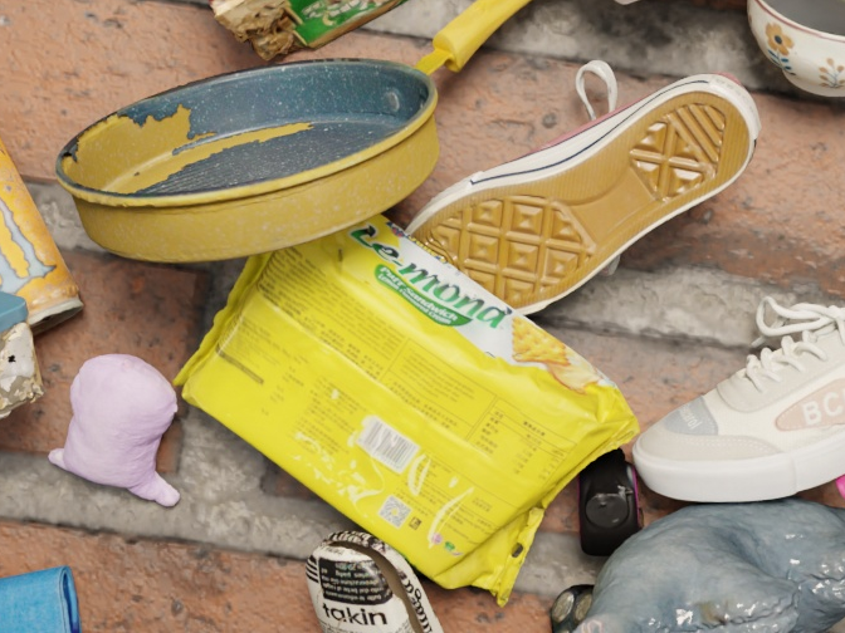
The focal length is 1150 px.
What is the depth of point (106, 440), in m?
0.66
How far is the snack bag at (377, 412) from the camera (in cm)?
66.8
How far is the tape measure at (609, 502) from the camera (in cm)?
69.4
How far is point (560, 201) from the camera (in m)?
0.64
